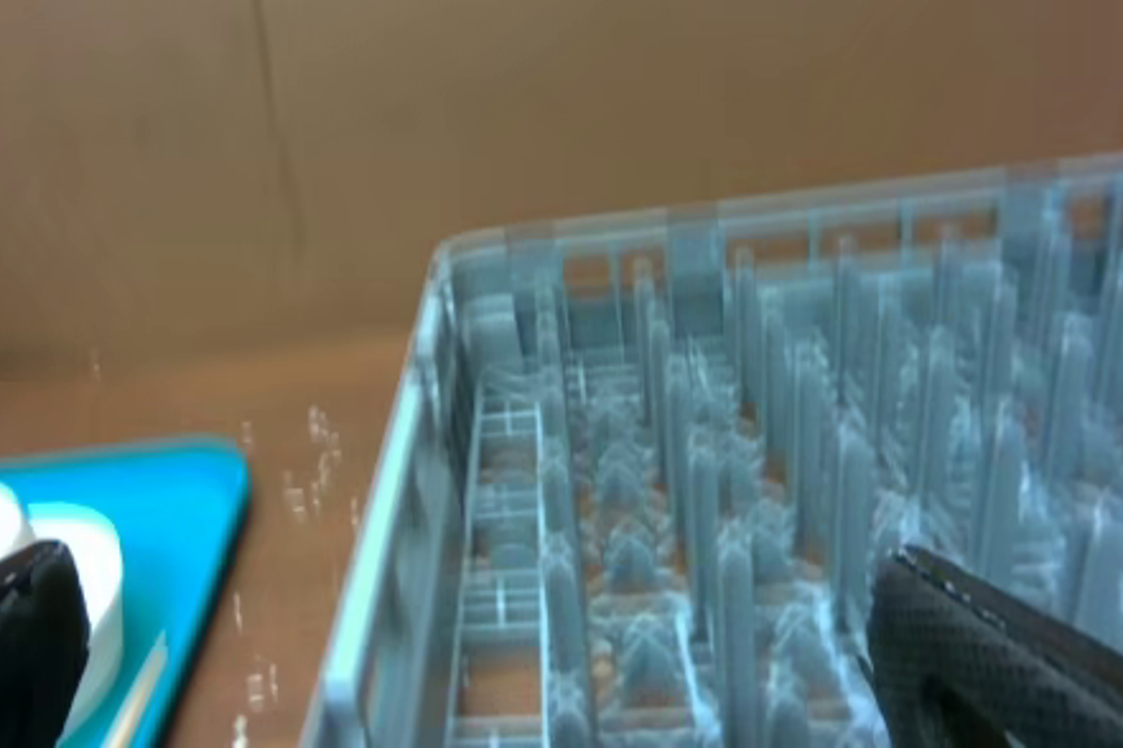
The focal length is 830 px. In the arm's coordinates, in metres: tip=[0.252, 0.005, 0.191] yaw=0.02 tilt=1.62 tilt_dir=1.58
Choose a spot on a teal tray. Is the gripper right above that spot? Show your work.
Teal tray: at (166, 484)
Going straight down, the gripper lands: below the picture
Error right in the picture: about -0.209 m
Error up in the picture: about 0.328 m
Picture right, in the arm's axes = (cos(yaw), sin(yaw)) = (cos(0.02), sin(0.02)) = (1.000, 0.020)
Picture up, in the arm's axes = (-sin(yaw), cos(yaw)) = (-0.020, 1.000)
Move = error right * picture right + error up * picture up = -0.209 * (1.000, 0.020) + 0.328 * (-0.020, 1.000) = (-0.216, 0.324) m
Target = tip + move = (0.252, 0.005) + (-0.216, 0.324) = (0.036, 0.329) m
Distance to move = sqrt((-0.216)^2 + 0.324^2) = 0.389 m
Lined up (within 0.02 m)? 0.389 >= 0.02, so no
